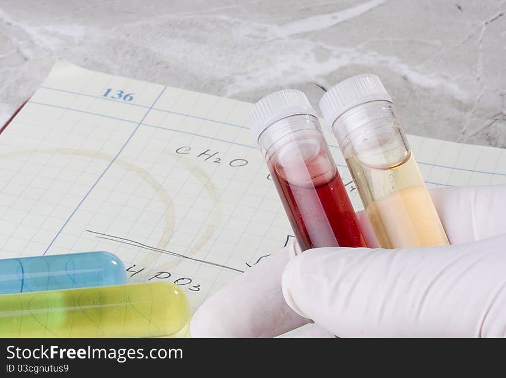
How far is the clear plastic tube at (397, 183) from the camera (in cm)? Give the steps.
Endpoints: (358, 105), (414, 246)
Real size ~ 3.5 cm
Apparent size = sqrt((414 - 358)**2 + (246 - 105)**2) = 152 px
Focal length ~ 1720 px
Depth = focal length * real size / apparent size = 1720 * 3.5 / 152 = 39.6 cm
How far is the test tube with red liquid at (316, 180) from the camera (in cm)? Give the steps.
Endpoints: (273, 93), (333, 246)
Real size ~ 3.7 cm
Apparent size = sqrt((333 - 273)**2 + (246 - 93)**2) = 164 px
Depth = focal length * real size / apparent size = 1720 * 3.7 / 164 = 38.8 cm
